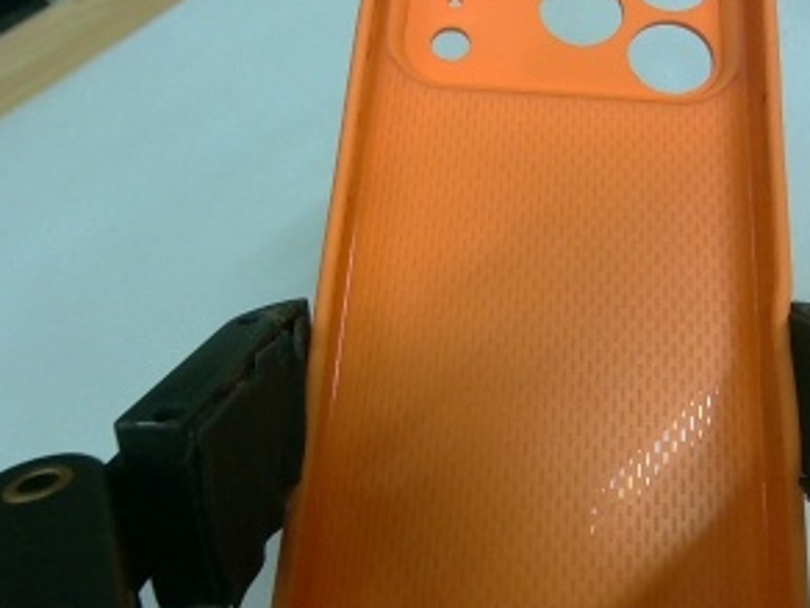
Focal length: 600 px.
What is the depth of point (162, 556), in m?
0.065
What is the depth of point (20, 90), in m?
0.303
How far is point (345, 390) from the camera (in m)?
0.092
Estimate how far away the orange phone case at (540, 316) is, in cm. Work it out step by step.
Real span ≈ 6.9 cm
Opposite edges: (314, 316), (786, 316)
Span in the image = 786 - 314 = 472 px
Depth = focal length · real span / span in the image = 600 · 6.9 / 472 = 8.8 cm
